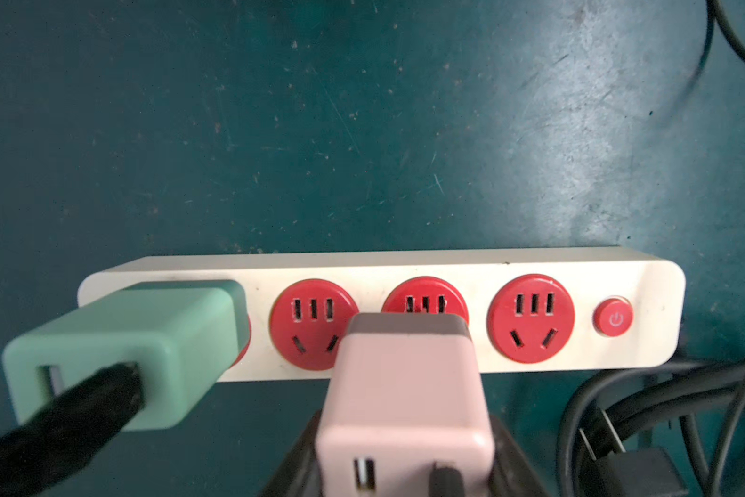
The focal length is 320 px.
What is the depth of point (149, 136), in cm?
14.0
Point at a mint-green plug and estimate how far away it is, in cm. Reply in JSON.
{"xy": [176, 327], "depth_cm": 8.4}
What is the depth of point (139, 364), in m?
0.079
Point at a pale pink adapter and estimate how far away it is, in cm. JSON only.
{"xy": [406, 416], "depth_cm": 7.1}
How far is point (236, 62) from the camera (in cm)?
13.8
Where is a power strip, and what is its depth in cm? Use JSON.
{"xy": [610, 278], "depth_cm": 13.3}
